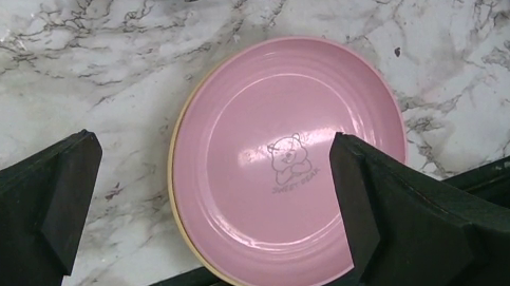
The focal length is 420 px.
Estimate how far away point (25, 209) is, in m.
0.100
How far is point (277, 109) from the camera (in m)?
0.338
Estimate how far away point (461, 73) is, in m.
0.441
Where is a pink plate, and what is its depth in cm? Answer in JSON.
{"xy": [287, 161], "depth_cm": 34.2}
